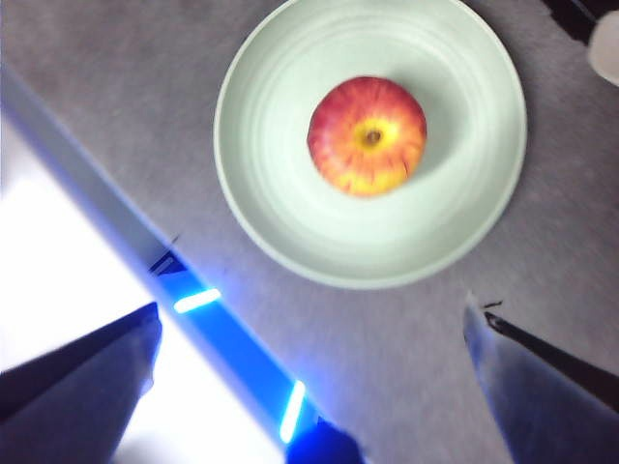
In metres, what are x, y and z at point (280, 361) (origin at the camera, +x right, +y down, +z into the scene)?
(-0.029, 0.100, 0.335)

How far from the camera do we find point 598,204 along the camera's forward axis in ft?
0.93

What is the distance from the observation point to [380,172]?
24.1 centimetres

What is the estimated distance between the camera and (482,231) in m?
0.28

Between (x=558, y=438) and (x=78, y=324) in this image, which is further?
(x=78, y=324)

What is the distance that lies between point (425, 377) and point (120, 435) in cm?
25.1

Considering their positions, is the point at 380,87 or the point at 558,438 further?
the point at 380,87

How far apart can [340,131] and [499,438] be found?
244mm

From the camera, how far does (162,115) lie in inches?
12.94

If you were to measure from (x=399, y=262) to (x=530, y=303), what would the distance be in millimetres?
93

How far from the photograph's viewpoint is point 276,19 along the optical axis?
0.28m

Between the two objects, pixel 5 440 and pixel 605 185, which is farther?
pixel 605 185

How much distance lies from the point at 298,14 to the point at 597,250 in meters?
0.25

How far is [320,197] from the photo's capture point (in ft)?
1.02

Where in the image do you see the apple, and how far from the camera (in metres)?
(367, 135), 0.241 metres

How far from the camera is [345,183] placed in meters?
0.25

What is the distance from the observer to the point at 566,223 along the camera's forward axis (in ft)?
0.94

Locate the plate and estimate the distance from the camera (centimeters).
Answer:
[290, 221], 31.3 centimeters

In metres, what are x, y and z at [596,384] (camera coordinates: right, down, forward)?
(0.056, 0.031, 0.087)
